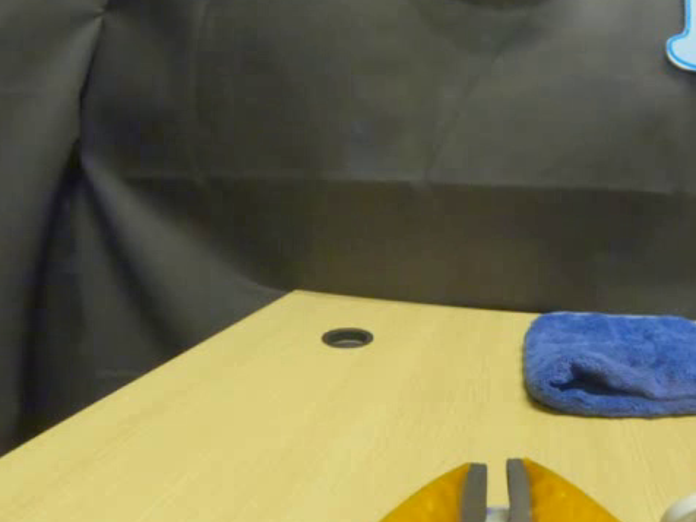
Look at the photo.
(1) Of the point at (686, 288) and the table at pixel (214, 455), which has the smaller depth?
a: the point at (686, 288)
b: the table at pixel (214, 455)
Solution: b
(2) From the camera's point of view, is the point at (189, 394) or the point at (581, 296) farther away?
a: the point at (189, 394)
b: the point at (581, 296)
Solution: b
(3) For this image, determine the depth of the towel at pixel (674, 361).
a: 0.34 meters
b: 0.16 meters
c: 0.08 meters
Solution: a
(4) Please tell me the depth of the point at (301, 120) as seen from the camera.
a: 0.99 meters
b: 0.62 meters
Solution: b
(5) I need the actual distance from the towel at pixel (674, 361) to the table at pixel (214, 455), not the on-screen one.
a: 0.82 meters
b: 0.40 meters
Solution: b
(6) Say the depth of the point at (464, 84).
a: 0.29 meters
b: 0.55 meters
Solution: b
